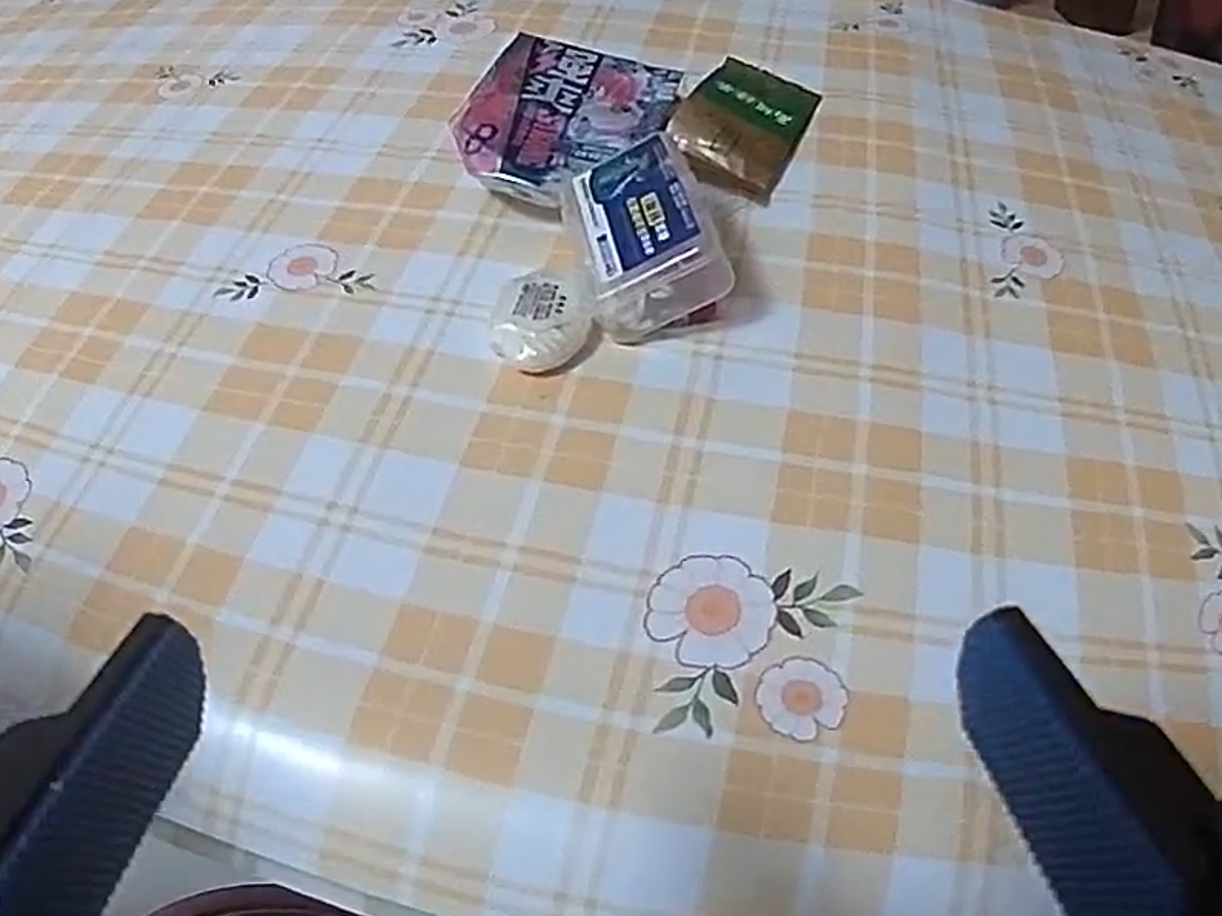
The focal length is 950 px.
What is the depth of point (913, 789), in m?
0.233
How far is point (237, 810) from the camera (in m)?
0.242
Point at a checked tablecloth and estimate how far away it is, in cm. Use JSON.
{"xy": [893, 452], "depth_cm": 31.7}
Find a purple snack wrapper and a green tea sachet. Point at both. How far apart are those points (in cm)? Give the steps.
Purple snack wrapper: pixel (563, 114), depth ~ 43.5 cm
Green tea sachet: pixel (750, 122), depth ~ 44.6 cm
Offset across the image ~ 9.1 cm
Depth offset = 44.6 - 43.5 = 1.1 cm
Straight-line distance = sqrt(offset across the image**2 + depth offset**2) = sqrt(9.1**2 + 1.1**2) = 9.2 cm
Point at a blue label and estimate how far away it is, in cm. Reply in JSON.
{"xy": [647, 237], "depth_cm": 34.3}
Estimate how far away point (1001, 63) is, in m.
0.522
